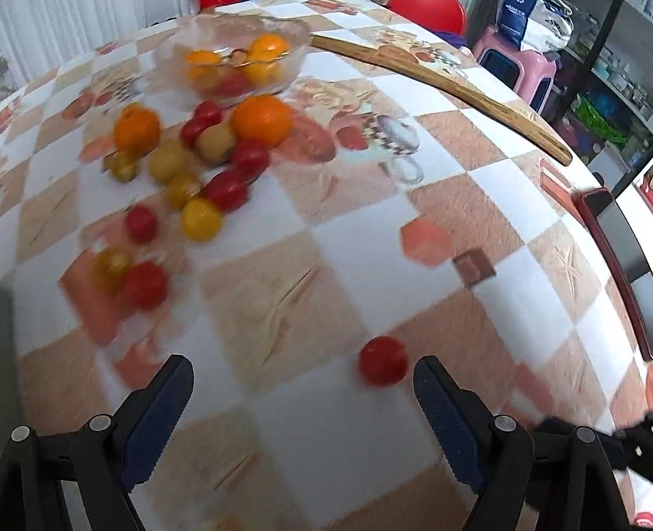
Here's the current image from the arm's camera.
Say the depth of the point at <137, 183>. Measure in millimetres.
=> Approximately 171 millimetres.
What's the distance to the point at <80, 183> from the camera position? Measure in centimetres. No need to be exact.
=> Approximately 17 centimetres.
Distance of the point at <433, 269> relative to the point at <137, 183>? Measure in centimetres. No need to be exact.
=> ~19 centimetres
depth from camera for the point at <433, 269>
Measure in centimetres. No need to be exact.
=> Estimated at 16 centimetres.
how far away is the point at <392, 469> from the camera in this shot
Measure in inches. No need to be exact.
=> The camera is 4 inches from the point at <392, 469>.
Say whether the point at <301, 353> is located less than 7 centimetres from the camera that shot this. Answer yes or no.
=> no
